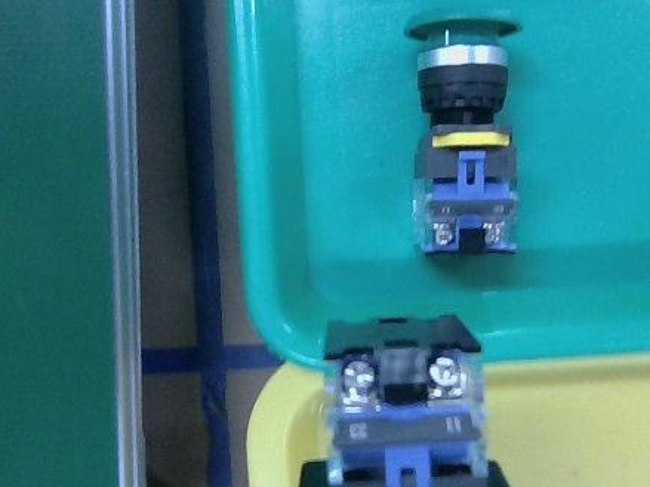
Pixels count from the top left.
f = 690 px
Which sits closer to the camera, the surface at (603,252) or the green-capped button seen at (465,139), in this frame?
the green-capped button seen at (465,139)
Tell me the distance between the camera and the surface at (416,413). Round it.
13 cm
Which sits further from the lens, the surface at (382,458) or the surface at (85,0)?
the surface at (85,0)
What's the camera's distance to the surface at (261,474)? Round it.
24 cm
How distant is the green-capped button seen at (465,139) from the surface at (603,252)? Round it.
8 cm
distance from camera to the surface at (436,339)? Round it.
14 cm
